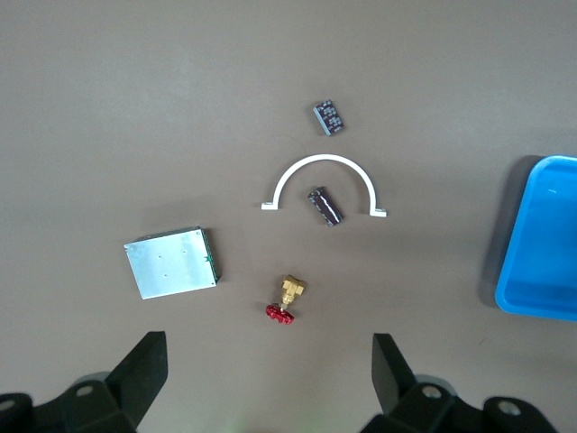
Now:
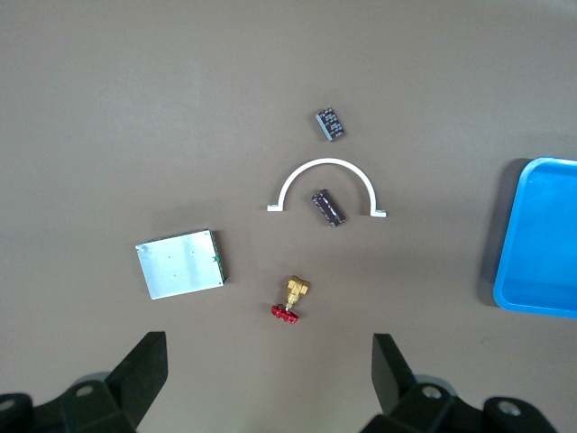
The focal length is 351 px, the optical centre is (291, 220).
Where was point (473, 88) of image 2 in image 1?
[483, 80]
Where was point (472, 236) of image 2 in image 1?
[476, 237]
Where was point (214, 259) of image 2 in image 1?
[206, 259]
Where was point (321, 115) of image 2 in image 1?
[319, 108]
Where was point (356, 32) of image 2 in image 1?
[358, 17]
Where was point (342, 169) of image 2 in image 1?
[340, 165]
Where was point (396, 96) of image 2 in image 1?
[400, 87]
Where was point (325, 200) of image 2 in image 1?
[323, 198]
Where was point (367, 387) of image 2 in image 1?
[363, 386]
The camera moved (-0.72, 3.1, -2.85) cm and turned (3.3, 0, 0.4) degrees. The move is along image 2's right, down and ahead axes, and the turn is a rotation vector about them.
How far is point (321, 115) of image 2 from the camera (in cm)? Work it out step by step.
In image 1: (319, 108)
Lens distortion: small
Corrected for the turn = (319, 108) rotated by (-3.3, 0, -0.4) degrees = (318, 130)
Parallax in y = 130 - 115 = 15 px
Pixels from centre = 130 - 220 = -90 px
Depth = (focal length · move down - pixels from centre · move ahead) / parallax = (351 · 3.1 - (-90) · (-2.85)) / 15 = (1088.1 - 256.5) / 15 = 831.6 / 15 = 55.4 cm
